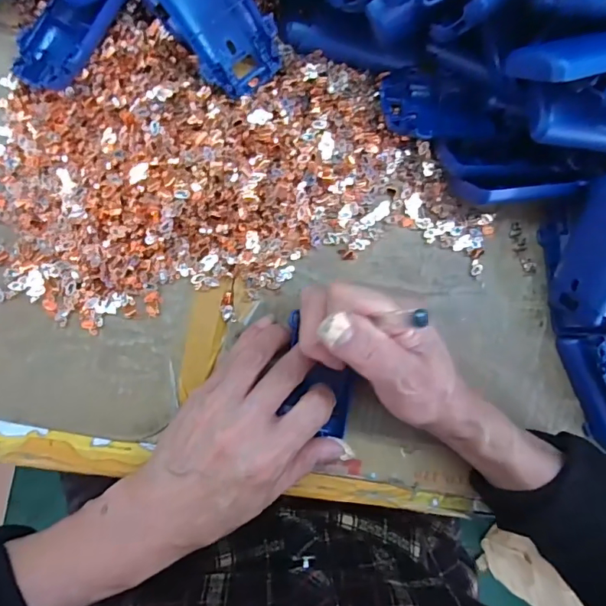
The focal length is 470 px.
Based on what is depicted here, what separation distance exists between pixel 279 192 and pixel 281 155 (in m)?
0.024

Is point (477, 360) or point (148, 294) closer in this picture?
point (148, 294)

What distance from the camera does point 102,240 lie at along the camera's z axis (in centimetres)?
28.6

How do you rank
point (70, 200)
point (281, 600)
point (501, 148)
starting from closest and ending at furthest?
point (281, 600) → point (70, 200) → point (501, 148)

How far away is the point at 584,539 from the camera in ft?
0.910

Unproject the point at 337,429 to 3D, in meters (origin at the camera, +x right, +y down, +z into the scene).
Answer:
(0.022, 0.081, 0.303)

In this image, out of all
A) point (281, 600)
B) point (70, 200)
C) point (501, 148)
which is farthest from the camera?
point (501, 148)

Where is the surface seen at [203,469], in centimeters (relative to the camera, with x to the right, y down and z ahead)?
(-5.4, 8.9, 25.7)

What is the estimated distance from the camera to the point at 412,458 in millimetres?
324

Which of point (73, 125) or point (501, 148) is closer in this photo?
point (73, 125)

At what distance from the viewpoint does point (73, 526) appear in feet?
0.883

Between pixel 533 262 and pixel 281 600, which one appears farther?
pixel 533 262

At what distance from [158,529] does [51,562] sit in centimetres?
6.2

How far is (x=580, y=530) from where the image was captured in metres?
0.277

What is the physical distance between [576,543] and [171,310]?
28.4cm

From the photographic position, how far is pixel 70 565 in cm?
26.3

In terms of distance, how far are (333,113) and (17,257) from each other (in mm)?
220

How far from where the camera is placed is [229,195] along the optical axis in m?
0.291

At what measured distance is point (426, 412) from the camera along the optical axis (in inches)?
9.86

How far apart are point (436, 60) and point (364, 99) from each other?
0.178ft

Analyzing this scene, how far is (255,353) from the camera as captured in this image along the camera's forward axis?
27.5cm

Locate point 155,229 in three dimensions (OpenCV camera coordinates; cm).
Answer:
(-8.9, -4.5, 28.6)

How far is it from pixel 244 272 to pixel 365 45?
0.171 m
